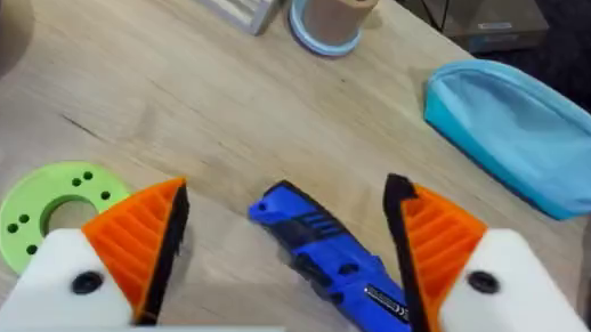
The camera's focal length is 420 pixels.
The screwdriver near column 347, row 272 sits 322 millimeters from the camera.
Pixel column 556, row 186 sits 435 millimeters from the camera.
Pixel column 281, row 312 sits 336 millimeters from the camera.
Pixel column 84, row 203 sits 300 millimeters from the camera.
